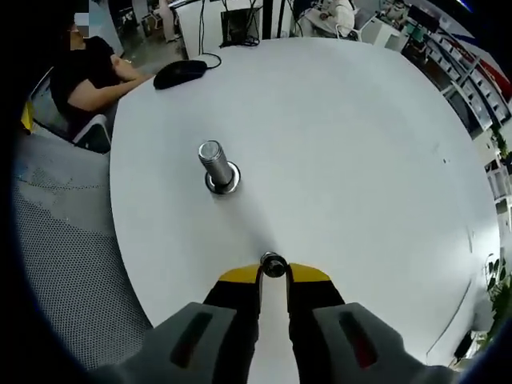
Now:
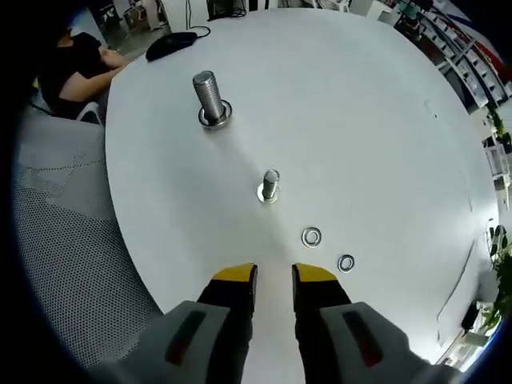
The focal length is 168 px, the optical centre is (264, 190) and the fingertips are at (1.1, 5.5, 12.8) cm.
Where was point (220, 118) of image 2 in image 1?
[228, 184]
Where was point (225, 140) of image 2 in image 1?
[232, 204]
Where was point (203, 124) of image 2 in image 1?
[210, 189]
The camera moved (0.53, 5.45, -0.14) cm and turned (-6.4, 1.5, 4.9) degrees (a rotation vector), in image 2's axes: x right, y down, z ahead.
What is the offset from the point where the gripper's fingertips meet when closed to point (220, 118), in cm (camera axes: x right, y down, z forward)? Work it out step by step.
Match in image 1: (228, 184)
Lens distortion: too large to triangulate
Estimated depth ≈ 15.5 cm
Right of the camera ≈ -4.5 cm
Down from the camera ≈ -7.3 cm
From the fingertips = (right, down, depth) − fingertips = (-4.5, -7.3, 15.5) − (1.1, 5.5, 12.8) = (-5.6, -12.8, 2.7) cm
Would the fingertips close on that exact spot? no
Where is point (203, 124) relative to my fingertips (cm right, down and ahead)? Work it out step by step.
Match in image 1: (210, 189)
Lens distortion: too large to triangulate
Estimated depth ≈ 16.2 cm
Right of the camera ≈ -6.6 cm
Down from the camera ≈ -7.1 cm
From the fingertips = (right, down, depth) − fingertips = (-6.6, -7.1, 16.2) − (1.1, 5.5, 12.8) = (-7.7, -12.6, 3.4) cm
Would the fingertips close on that exact spot? no
